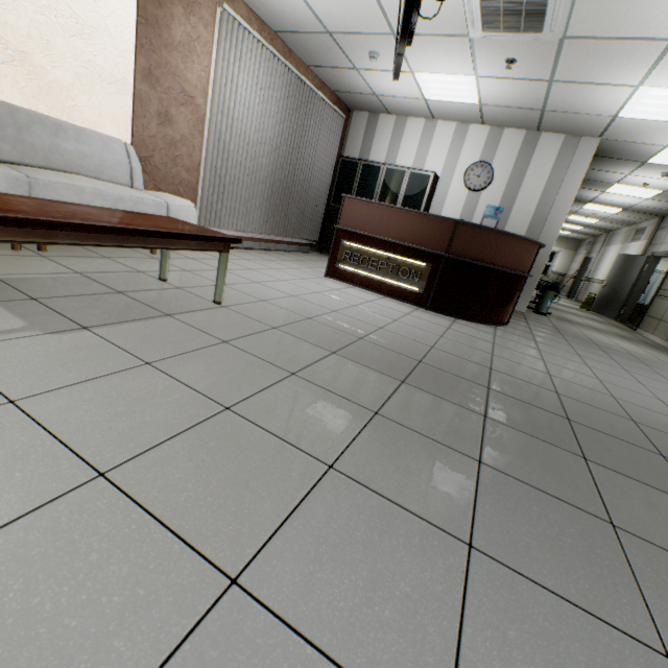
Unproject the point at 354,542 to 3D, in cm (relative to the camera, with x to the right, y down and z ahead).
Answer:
(6, 59, 95)

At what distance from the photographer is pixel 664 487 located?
1.64 m

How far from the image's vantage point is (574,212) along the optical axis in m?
12.8

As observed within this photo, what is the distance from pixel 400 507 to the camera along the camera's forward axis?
3.65 ft

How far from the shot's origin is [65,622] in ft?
2.09

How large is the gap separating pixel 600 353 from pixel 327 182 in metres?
6.23

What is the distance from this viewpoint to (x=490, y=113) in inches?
238

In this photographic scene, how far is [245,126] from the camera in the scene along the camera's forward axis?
206 inches

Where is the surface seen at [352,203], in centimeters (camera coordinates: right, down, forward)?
(26, -184, 470)

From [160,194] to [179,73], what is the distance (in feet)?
5.36

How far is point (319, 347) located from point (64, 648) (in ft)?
5.97

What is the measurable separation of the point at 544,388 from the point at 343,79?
6454 mm

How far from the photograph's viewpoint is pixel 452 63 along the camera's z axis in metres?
4.75

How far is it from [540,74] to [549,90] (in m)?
0.49

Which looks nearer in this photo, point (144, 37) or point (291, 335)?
point (291, 335)

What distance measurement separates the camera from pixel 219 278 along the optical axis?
2580mm

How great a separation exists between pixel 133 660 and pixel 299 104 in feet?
23.6

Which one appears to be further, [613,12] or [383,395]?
[613,12]

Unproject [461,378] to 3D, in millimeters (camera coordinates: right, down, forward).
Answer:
(920, 319, 2404)

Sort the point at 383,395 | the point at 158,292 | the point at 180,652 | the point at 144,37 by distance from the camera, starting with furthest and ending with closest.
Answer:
1. the point at 144,37
2. the point at 158,292
3. the point at 383,395
4. the point at 180,652

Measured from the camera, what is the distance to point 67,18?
3.11m

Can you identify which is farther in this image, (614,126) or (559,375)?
(614,126)

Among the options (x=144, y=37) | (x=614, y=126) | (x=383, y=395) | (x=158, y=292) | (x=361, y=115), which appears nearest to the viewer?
(x=383, y=395)
